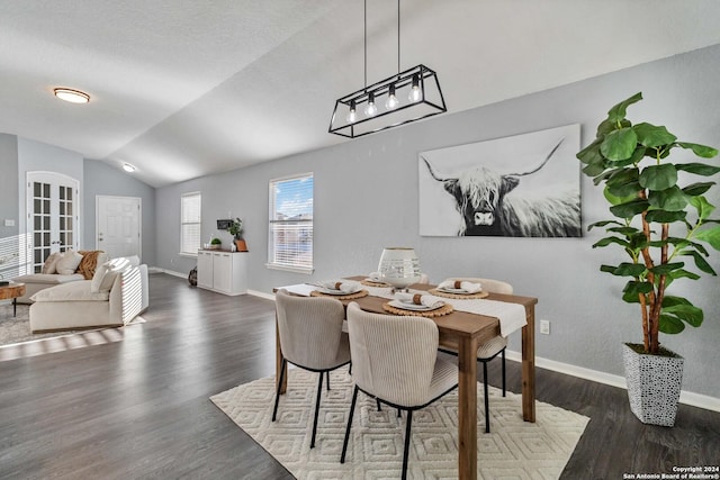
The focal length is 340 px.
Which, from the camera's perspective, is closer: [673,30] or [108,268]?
[673,30]

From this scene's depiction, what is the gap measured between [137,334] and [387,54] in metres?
4.06

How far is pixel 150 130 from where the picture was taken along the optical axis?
247 inches

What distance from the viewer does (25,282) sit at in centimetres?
511

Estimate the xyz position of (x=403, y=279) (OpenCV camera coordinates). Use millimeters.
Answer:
(267, 242, 2105)

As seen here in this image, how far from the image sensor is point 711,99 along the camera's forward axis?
2334 millimetres

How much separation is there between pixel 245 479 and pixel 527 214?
2887mm

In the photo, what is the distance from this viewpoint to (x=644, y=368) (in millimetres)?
2168

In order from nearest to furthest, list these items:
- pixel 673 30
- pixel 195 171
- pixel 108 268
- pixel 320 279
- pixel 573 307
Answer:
pixel 673 30 < pixel 573 307 < pixel 108 268 < pixel 320 279 < pixel 195 171

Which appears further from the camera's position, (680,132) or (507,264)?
(507,264)

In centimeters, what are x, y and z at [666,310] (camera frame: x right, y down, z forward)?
(199, 46, 222)

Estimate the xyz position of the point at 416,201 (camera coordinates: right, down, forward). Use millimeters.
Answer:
(650, -438, 3914)

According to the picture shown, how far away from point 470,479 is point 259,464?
3.48 feet

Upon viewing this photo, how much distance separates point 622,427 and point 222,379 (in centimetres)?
285

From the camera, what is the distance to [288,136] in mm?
4992

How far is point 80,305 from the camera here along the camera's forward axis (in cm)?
408

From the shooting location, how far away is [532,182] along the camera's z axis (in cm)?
307

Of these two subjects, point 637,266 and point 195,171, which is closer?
point 637,266

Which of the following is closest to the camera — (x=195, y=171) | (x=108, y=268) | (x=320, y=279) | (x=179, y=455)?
(x=179, y=455)

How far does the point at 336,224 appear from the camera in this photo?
4.92 meters

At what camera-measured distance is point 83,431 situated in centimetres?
207

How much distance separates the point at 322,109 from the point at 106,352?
3.49 metres

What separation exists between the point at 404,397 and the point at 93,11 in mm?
3787
